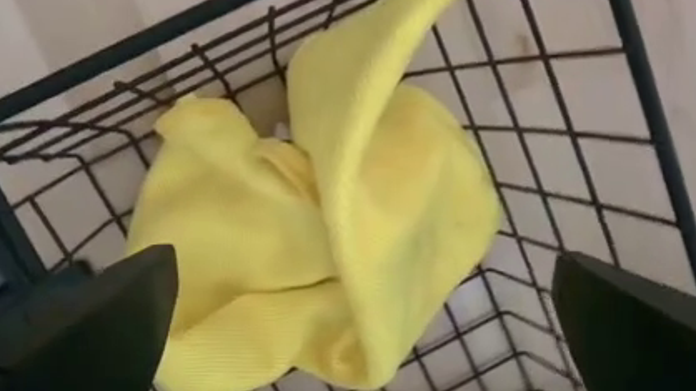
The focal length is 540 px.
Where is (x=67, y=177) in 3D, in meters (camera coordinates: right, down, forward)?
(-0.130, -0.008, 0.243)

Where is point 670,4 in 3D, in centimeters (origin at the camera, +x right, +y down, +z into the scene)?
(16.7, -10.0, 28.6)

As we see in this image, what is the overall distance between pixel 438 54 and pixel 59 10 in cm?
17.6

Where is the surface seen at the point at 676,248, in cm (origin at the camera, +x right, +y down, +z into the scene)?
(18.9, 3.0, 32.3)

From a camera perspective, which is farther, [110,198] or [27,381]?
[110,198]

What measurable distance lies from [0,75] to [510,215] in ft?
0.841

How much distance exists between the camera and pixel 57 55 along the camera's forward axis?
0.232 meters

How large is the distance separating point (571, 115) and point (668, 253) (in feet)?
0.349

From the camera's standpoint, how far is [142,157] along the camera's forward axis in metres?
0.246

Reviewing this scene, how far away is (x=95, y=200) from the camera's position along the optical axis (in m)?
0.249

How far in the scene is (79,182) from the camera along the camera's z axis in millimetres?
246

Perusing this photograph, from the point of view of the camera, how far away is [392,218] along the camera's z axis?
187 millimetres

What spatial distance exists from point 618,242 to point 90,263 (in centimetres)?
28.2

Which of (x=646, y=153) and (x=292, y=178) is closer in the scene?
(x=292, y=178)

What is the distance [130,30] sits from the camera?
0.772ft

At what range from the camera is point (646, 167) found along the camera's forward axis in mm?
306

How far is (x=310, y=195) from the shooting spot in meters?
0.183

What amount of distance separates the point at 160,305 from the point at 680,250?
32.0 centimetres

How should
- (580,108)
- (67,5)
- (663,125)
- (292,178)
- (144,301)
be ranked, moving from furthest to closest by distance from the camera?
(580,108) > (67,5) > (292,178) > (663,125) > (144,301)

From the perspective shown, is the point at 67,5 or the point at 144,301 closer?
the point at 144,301

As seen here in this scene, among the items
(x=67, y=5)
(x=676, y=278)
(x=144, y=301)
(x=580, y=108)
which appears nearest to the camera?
(x=144, y=301)

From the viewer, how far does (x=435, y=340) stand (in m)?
0.305

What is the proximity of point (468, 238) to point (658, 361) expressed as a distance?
144mm
